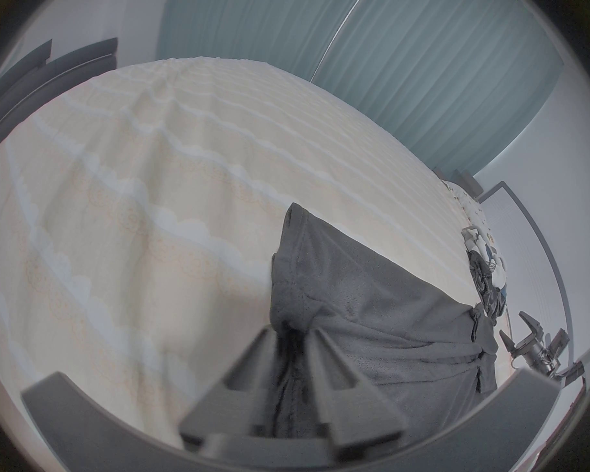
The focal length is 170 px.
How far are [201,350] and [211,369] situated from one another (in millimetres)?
12

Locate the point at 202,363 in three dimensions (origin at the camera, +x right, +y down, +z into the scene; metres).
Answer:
(-0.050, 0.069, 0.068)

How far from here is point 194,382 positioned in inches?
2.38

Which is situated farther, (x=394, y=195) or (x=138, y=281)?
(x=394, y=195)

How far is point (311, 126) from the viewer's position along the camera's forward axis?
304mm

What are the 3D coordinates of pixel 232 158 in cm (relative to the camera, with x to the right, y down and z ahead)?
(-6.4, -8.1, 16.0)

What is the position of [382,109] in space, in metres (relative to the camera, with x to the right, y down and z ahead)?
(0.690, -1.003, 1.043)

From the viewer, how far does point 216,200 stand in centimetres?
12.5

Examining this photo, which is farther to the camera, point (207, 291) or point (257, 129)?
point (257, 129)

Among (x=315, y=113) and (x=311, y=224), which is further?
(x=315, y=113)

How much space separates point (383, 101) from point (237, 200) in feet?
4.979

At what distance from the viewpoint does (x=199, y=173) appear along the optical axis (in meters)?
0.131

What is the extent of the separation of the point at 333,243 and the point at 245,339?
111mm

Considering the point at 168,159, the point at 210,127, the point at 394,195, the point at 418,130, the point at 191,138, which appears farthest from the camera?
the point at 418,130

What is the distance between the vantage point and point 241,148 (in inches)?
6.91

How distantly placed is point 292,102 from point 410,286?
460 millimetres

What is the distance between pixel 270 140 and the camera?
211 mm

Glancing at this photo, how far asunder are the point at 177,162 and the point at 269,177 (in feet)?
0.300

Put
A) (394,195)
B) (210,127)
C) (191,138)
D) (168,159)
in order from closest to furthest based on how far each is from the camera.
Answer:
(168,159)
(191,138)
(210,127)
(394,195)

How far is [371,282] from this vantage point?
0.160 m

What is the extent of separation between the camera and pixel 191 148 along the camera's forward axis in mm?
143

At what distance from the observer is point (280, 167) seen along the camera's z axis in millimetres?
187

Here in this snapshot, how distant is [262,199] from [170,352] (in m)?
0.133
